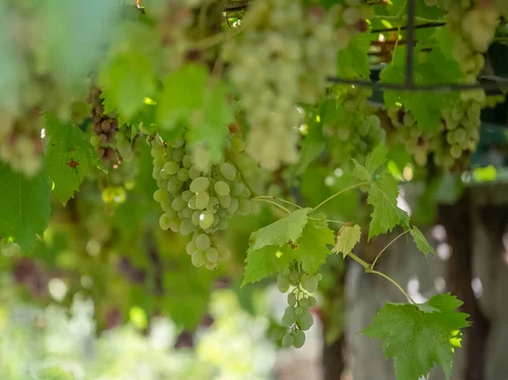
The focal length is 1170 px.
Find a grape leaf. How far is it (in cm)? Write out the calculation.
Pixel: (419, 335)
Edges: (383, 349), (467, 315)
Apparent size = √((467 − 383)² + (349 − 315)²) = 91 px
Actual size ≈ 11.8 cm
Distance = focal length × actual size / apparent size = 1170 × 11.8 / 91 = 151.7 cm
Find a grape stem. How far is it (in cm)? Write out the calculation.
Pixel: (382, 275)
Edges: (348, 253), (416, 303)
Apparent size = √((416 − 348)² + (303 − 253)²) = 84 px
Actual size ≈ 11.1 cm
Distance = focal length × actual size / apparent size = 1170 × 11.1 / 84 = 154.6 cm
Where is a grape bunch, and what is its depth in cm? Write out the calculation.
Pixel: (198, 198)
Edges: (177, 139), (217, 264)
Apparent size = √((217 − 177)² + (264 − 139)²) = 131 px
Actual size ≈ 16.3 cm
Distance = focal length × actual size / apparent size = 1170 × 16.3 / 131 = 145.6 cm
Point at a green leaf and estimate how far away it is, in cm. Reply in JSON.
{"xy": [3, 196], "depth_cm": 147.4}
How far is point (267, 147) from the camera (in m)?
1.02
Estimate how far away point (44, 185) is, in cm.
146.4
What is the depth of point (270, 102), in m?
1.02
